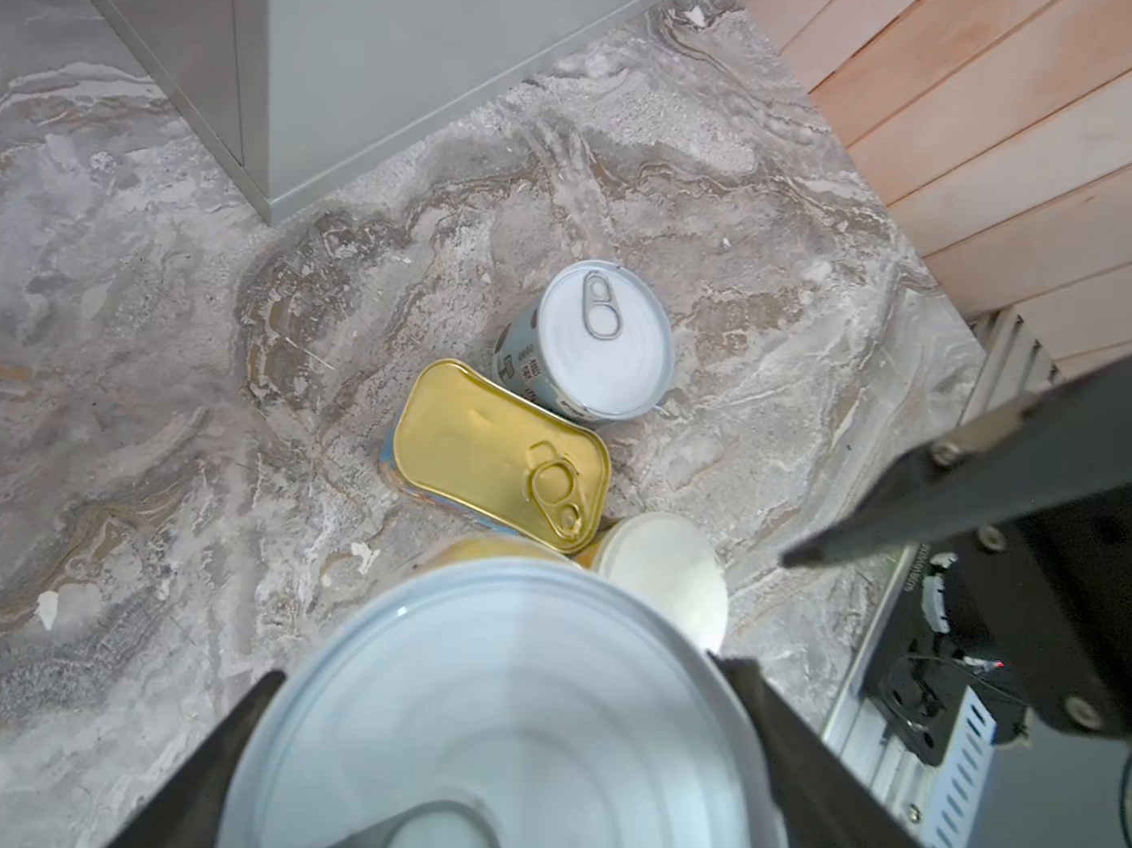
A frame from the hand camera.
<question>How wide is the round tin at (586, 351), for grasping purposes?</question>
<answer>~73 millimetres</answer>
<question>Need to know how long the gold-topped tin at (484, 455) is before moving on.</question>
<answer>~101 millimetres</answer>
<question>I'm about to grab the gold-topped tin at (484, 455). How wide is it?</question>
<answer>~55 millimetres</answer>
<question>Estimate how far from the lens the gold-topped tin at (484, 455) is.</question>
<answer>~238 millimetres</answer>
